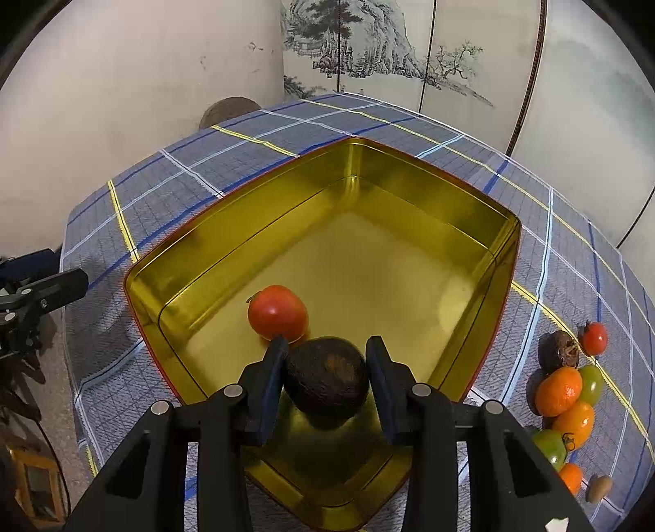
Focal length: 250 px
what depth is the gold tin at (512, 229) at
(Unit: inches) About 6.2 inches.
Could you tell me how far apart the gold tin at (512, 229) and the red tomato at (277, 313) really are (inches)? About 7.3 inches.
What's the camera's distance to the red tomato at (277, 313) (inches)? About 5.1 inches.
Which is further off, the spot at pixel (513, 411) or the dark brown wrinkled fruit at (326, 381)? The spot at pixel (513, 411).
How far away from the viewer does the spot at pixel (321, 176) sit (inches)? About 8.6 inches.
